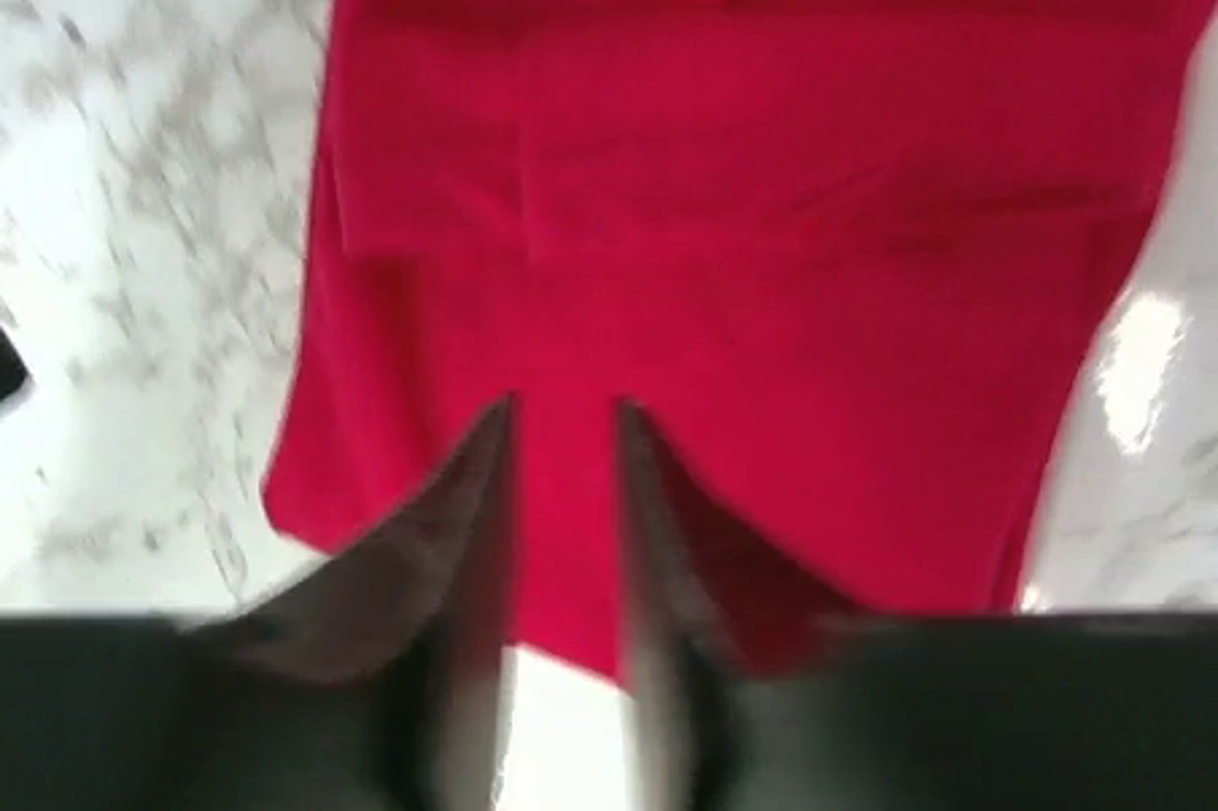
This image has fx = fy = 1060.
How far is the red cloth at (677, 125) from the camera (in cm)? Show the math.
Physical size ~ 16.8 cm
Edges: (327, 94), (1164, 169)
Size in pixels = sqrt((1164 - 327)**2 + (169 - 94)**2) = 840 px
Depth = focal length * physical size / size in pixels = 1060 * 16.8 / 840 = 21.2 cm
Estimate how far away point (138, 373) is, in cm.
30.4
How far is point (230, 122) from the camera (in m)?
0.28
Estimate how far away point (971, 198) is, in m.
0.20
